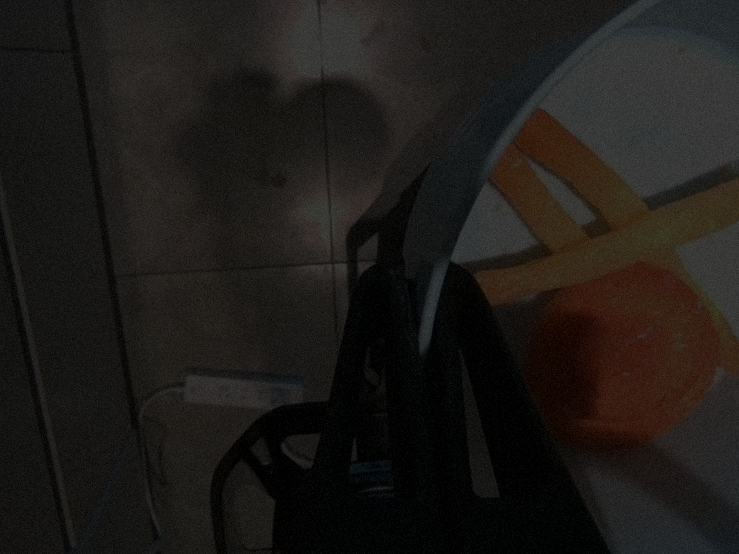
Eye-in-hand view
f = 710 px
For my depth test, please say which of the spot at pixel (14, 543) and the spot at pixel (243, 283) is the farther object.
The spot at pixel (243, 283).
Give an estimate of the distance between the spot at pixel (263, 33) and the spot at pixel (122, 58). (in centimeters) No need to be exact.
22 centimetres.
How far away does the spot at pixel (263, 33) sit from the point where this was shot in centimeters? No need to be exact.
112 centimetres.
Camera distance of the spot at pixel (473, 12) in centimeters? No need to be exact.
114 centimetres.
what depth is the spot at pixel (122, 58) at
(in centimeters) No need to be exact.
111 centimetres.
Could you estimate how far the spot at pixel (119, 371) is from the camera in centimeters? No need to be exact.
112 centimetres.
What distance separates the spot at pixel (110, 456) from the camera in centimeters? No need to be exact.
106 centimetres.
